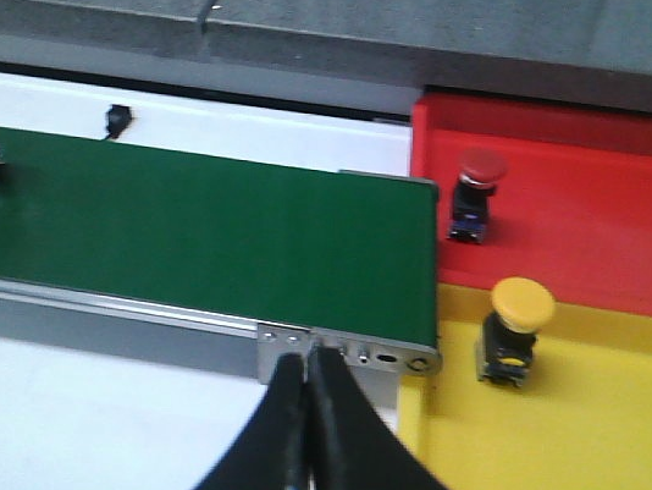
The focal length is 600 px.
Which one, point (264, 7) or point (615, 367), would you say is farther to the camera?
point (264, 7)

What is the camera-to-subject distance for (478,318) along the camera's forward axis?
45.7 cm

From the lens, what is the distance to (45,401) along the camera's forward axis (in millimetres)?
397

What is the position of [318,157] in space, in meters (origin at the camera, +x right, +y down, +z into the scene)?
(-0.008, -0.087, 0.591)

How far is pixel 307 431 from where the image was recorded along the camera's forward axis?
0.282 ft

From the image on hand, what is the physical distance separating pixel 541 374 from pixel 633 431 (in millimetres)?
64

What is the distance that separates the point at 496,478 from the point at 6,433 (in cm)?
30.8

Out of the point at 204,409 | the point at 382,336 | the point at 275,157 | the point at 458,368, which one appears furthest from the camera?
the point at 275,157

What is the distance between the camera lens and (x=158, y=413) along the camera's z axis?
396 millimetres

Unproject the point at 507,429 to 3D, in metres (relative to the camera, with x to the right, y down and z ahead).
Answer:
(0.118, 0.120, 0.401)

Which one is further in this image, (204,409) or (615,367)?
(615,367)

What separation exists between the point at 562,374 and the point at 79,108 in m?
0.521

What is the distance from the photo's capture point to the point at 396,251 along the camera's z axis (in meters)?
0.414

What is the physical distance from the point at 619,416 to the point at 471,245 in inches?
6.65

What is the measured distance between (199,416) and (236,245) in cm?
11.5

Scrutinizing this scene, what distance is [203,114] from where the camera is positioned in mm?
630

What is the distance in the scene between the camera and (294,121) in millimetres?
630

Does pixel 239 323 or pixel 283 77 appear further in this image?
pixel 283 77

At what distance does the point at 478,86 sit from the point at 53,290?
1.371 ft

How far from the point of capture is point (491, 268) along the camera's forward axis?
0.498m

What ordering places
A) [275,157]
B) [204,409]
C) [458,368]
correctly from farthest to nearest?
[275,157] → [458,368] → [204,409]

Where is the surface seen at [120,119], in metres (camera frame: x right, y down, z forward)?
(-0.209, -0.128, 0.604)

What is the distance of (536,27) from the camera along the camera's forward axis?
1.963 ft
